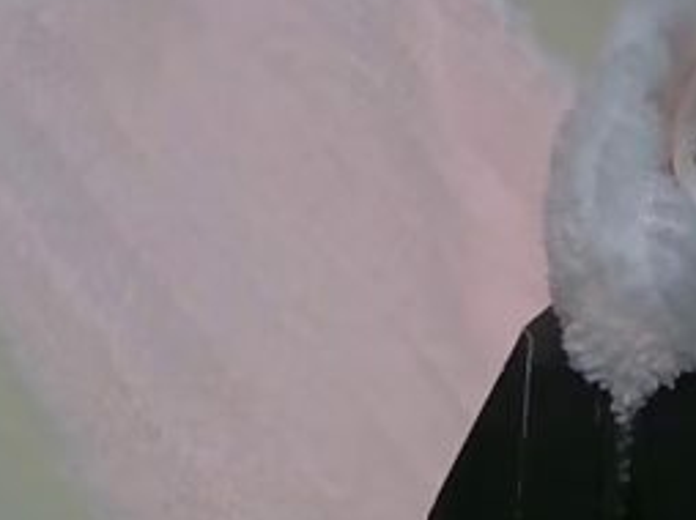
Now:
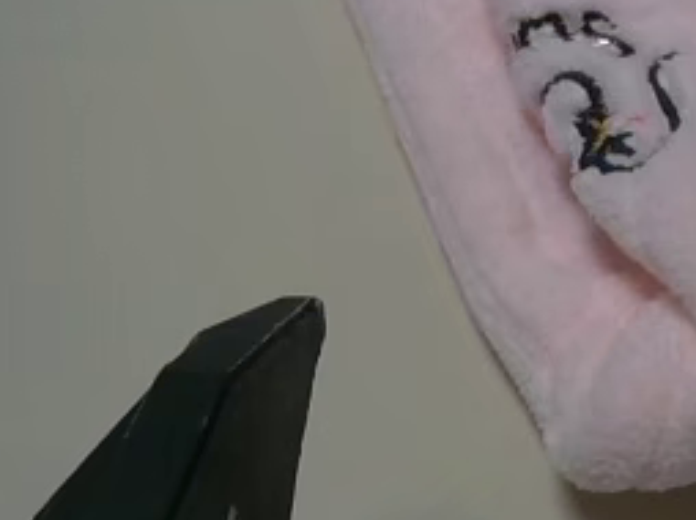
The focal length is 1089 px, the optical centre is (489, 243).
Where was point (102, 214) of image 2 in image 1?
out of view
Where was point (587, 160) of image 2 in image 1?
moved
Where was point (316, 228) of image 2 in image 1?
out of view
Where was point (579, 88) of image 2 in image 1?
moved
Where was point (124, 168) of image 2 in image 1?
out of view
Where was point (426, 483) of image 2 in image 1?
out of view
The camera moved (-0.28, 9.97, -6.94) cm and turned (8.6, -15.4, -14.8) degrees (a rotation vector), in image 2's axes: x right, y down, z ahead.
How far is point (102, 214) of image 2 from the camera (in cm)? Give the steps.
In image 1: out of view, so can't triangulate
Depth by eye ≈ 19.2 cm
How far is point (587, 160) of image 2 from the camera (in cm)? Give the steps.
In image 1: it moved, so can't triangulate
Depth by eye ≈ 18.8 cm
